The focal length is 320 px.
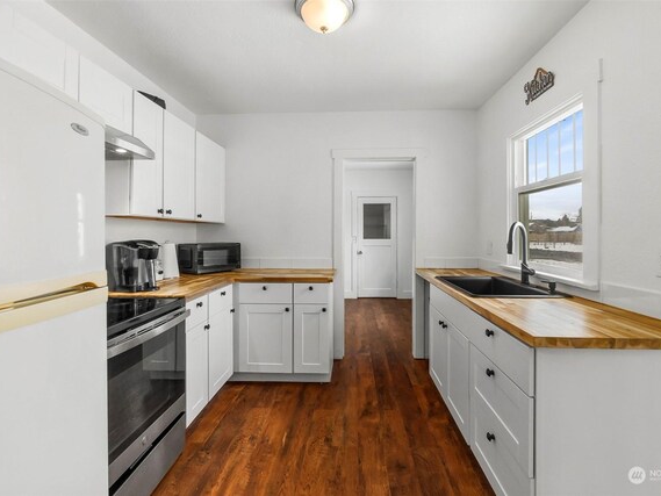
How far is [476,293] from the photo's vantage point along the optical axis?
8.26ft

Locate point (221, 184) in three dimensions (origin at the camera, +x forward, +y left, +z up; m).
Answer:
(3.22, 1.06, 0.62)

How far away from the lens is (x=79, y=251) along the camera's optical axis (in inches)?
35.3

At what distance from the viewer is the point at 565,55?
70.9 inches

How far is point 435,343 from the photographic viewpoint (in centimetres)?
250

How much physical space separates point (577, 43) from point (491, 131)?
43.1 inches

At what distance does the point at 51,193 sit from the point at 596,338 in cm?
163

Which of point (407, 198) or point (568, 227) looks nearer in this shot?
point (568, 227)

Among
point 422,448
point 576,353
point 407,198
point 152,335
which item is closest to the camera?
point 576,353

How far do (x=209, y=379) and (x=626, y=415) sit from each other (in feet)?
7.27

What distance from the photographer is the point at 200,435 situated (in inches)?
79.3

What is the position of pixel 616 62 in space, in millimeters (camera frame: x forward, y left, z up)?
(1453, -1324, 860)

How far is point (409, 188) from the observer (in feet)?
19.7

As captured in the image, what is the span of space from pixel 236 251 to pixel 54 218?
7.59ft

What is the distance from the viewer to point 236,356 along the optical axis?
269 centimetres

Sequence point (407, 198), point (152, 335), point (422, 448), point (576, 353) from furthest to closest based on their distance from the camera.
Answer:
point (407, 198), point (422, 448), point (152, 335), point (576, 353)

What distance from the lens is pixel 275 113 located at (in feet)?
10.6

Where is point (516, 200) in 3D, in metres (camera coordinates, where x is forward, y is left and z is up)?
(2.47, -1.44, 0.37)

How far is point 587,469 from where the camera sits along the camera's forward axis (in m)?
1.07

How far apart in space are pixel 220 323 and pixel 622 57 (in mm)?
2748

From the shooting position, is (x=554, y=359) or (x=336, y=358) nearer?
(x=554, y=359)

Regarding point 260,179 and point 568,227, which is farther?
point 260,179

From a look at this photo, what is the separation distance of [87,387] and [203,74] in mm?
2298
